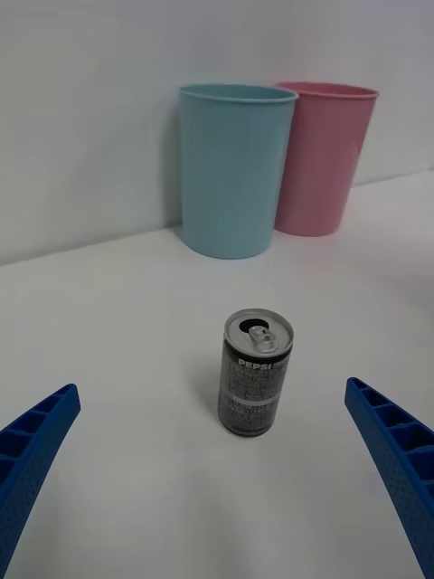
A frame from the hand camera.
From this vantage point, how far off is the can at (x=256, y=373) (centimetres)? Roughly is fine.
roughly 26 centimetres
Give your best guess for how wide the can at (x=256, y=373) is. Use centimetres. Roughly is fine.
roughly 5 centimetres
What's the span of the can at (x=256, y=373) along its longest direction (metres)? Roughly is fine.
roughly 0.11 metres
